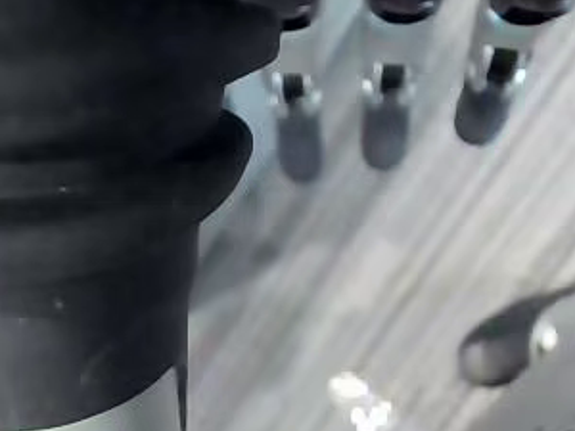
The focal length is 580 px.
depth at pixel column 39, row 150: 5.5 centimeters.
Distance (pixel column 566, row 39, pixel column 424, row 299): 29.6 centimeters.
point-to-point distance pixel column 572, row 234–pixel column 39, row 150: 56.7 centimeters.
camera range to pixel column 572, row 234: 53.8 centimeters.
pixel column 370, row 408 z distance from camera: 59.6 centimeters.
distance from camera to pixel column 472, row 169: 57.6 centimeters.
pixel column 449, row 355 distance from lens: 57.1 centimeters.
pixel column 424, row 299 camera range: 58.4 centimeters.
